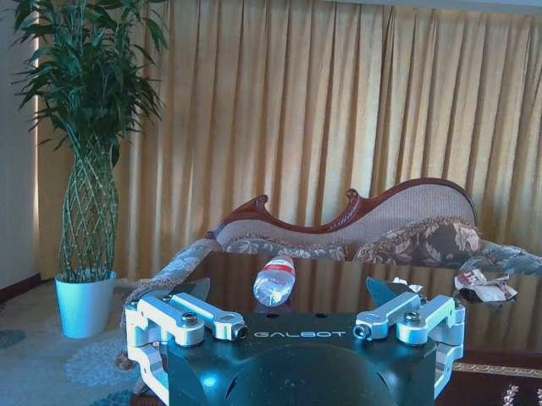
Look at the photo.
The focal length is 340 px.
From where the picture was taken, the wrapper near (484, 288) is about 2.4 feet away.
The bottle near (275, 280) and the point at (208, 86) differ in depth, and the closer of them is the bottle near (275, 280).
The camera is separated from the point at (340, 134) by 8.5 feet.
